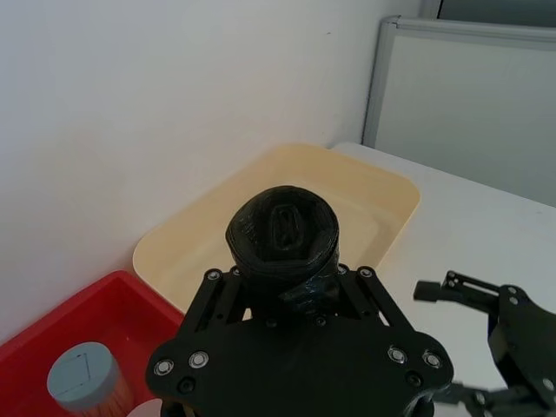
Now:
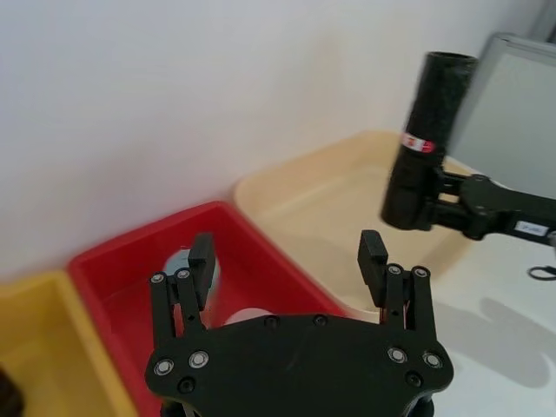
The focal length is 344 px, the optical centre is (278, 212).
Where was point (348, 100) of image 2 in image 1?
[241, 124]
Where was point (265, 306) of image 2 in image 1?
hidden
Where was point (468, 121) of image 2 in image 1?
[383, 107]
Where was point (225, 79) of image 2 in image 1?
[76, 149]
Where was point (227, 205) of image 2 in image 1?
[126, 274]
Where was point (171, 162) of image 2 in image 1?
[41, 250]
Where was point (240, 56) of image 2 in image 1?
[85, 121]
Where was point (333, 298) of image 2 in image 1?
hidden
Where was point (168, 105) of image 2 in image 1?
[11, 196]
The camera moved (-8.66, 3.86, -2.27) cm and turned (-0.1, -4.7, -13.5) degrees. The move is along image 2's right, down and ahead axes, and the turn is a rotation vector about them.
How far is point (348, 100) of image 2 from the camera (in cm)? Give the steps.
In image 1: (241, 124)
Lens distortion: small
Without the rotation = (241, 124) rotated by (0.1, 4.7, 13.5) degrees = (291, 121)
Disparity in x = 291 - 348 = -57 px
Pixels from centre = 291 - 278 = 13 px
Depth = (focal length * move right - pixels from centre * move ahead) / disparity = (344 * (-8.66) - 13 * (-2.27)) / (-57) = (-2979.04 - (-29.51)) / (-57) = -2949.53 / (-57) = 51.7 cm
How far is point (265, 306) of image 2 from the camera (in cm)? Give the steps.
In image 1: hidden, so can't triangulate
Depth by eye ≈ 38.8 cm
